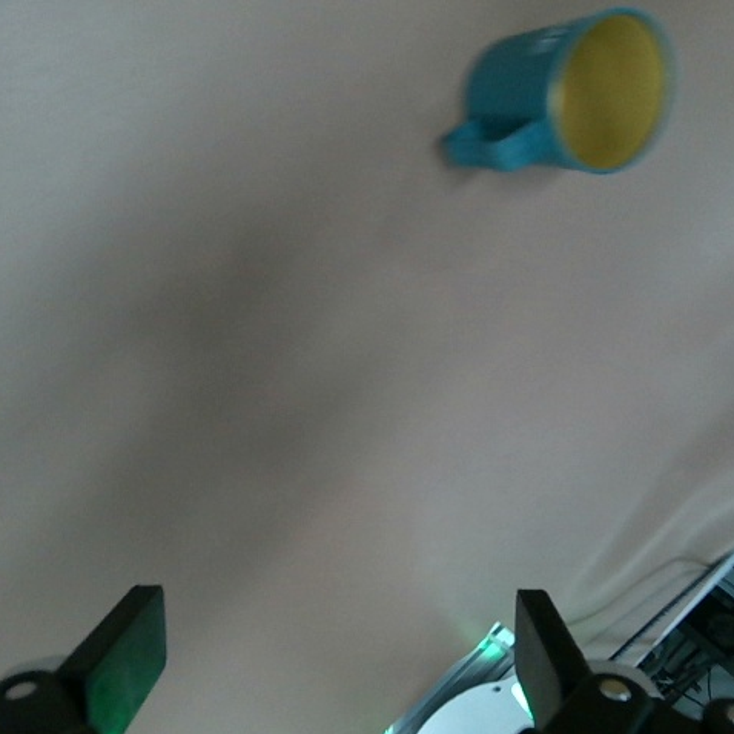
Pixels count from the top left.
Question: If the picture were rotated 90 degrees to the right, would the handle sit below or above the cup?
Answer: Above

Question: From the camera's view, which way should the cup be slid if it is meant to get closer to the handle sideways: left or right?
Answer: Left

